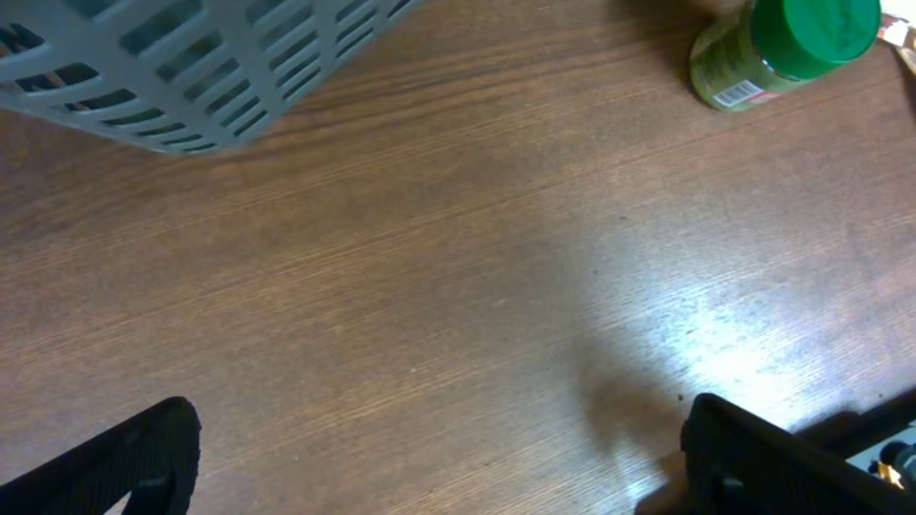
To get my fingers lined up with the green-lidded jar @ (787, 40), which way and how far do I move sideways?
right: 18.8 centimetres
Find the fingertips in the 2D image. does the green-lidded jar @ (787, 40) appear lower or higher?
higher
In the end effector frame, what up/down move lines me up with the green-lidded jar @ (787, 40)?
up: 6.8 centimetres
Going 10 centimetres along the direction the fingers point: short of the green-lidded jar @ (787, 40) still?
yes
